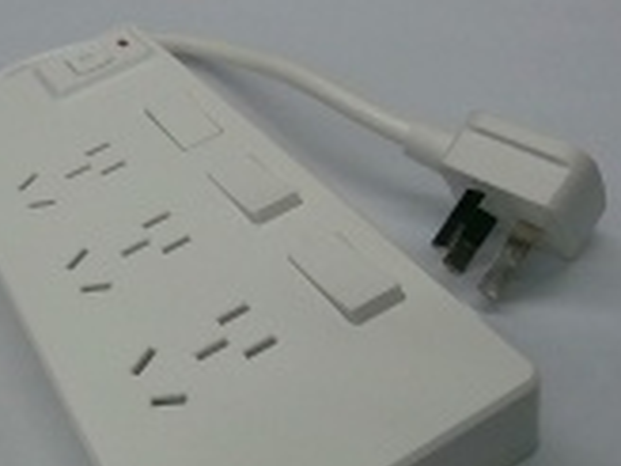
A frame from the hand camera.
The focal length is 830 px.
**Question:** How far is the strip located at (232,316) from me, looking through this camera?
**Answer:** 7.4 inches

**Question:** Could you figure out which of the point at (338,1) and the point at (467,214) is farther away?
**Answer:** the point at (338,1)

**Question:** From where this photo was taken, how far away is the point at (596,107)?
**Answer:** 10.6 inches

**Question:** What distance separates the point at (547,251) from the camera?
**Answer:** 8.7 inches

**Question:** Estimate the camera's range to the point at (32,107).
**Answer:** 10.8 inches

